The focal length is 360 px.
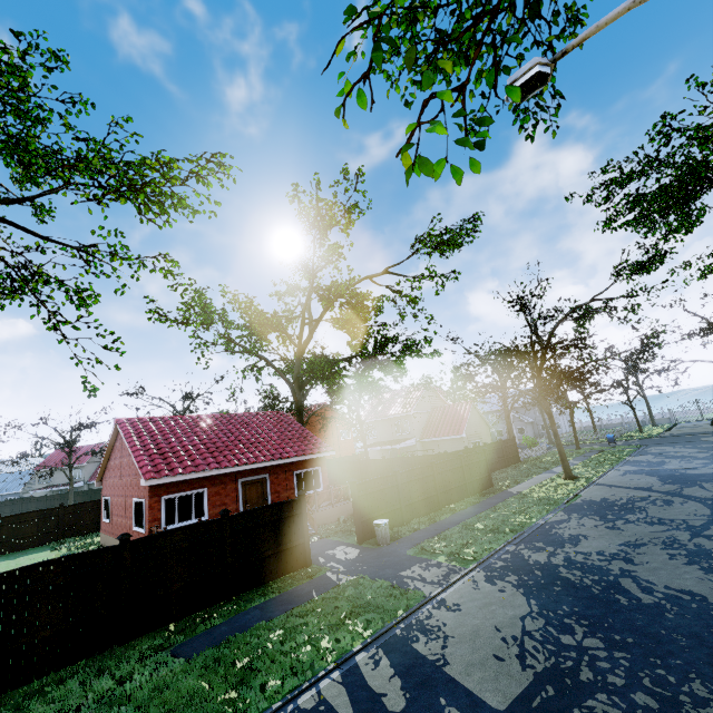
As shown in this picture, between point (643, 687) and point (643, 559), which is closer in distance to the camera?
point (643, 687)

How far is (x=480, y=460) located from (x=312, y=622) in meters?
16.9

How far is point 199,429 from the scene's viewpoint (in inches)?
815

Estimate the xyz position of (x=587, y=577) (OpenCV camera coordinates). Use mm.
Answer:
(6216, 5946, 9586)

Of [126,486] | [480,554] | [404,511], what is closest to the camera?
[480,554]

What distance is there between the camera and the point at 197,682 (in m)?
7.18

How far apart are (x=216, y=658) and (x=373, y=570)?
5.35m

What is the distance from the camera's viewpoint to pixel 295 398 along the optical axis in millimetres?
32750

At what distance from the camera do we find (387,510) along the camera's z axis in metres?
16.3

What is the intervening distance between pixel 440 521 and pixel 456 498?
3.83m

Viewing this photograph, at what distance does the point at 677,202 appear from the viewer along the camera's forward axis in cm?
2950

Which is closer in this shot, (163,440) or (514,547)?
(514,547)

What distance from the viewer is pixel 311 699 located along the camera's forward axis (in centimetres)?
646

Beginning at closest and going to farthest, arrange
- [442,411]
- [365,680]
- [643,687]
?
1. [643,687]
2. [365,680]
3. [442,411]

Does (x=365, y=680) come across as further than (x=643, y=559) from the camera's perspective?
No

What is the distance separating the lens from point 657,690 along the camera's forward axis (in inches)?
220

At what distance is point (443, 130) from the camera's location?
259 centimetres

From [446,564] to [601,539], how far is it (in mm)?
5443

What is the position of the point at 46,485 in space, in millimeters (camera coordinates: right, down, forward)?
(-50886, 21104, 58469)

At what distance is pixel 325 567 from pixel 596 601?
8.18 meters

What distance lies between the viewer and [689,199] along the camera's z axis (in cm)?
2836

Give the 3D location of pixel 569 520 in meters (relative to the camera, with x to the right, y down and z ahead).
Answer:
(8.85, 6.81, 14.78)

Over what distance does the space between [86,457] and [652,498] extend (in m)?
74.4
